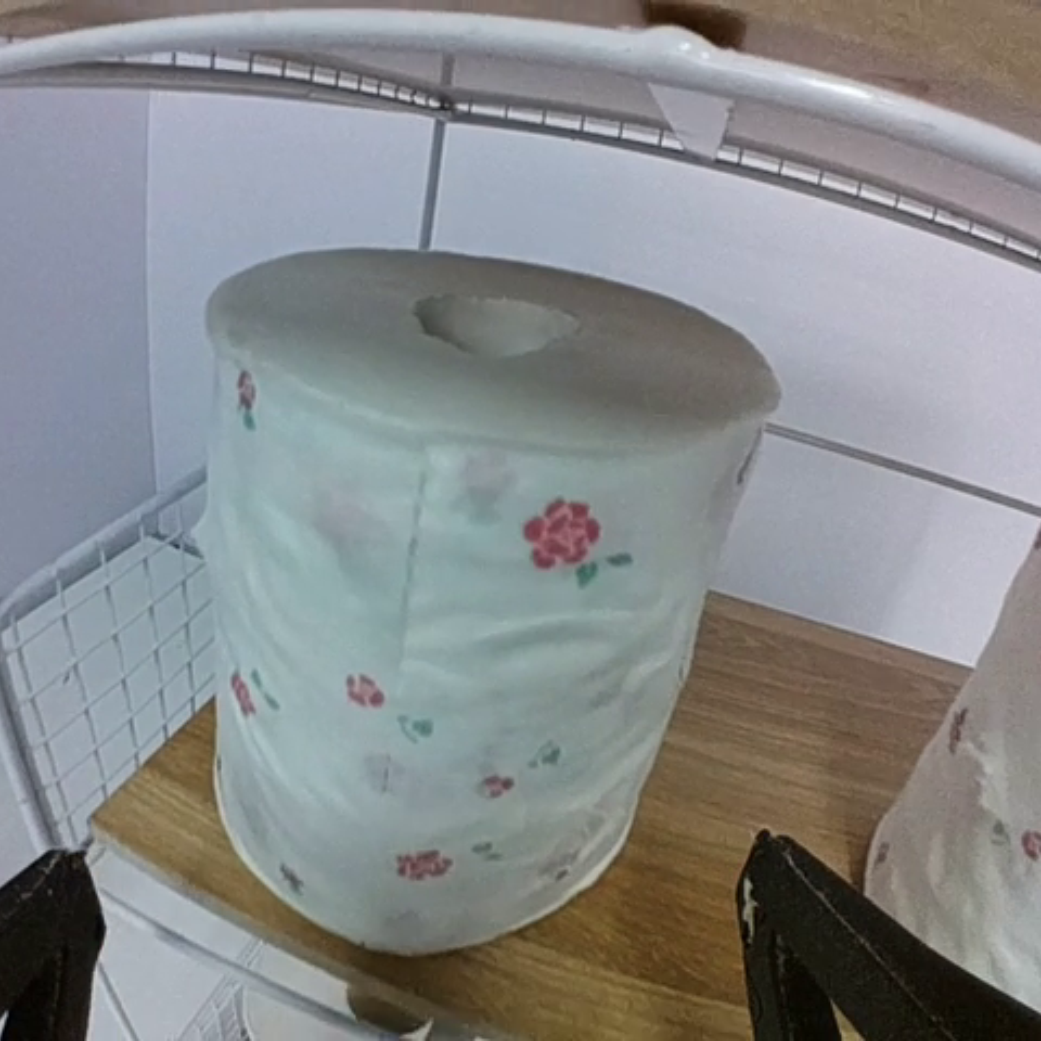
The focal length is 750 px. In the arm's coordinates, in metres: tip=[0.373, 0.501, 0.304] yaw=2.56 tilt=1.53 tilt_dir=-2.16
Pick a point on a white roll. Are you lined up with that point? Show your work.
White roll: at (484, 460)
Spot straight below the gripper: (414, 902)
Offset right in the picture: about 0.003 m
Offset up in the picture: about 0.016 m
Picture right, in the arm's axes = (cos(yaw), sin(yaw)) = (cos(2.56), sin(2.56)) = (-0.836, 0.549)
Picture up, in the arm's axes = (-sin(yaw), cos(yaw)) = (-0.549, -0.836)
Move = offset right * picture right + offset up * picture up = 0.003 * (-0.836, 0.549) + 0.016 * (-0.549, -0.836) = (-0.011, -0.012) m
New position = tip + move = (0.373, 0.501) + (-0.011, -0.012) = (0.362, 0.489) m
Length of the move = sqrt((-0.011)^2 + (-0.012)^2) = 0.016 m
Lined up (within 0.02 m)? 0.016 < 0.02, so yes
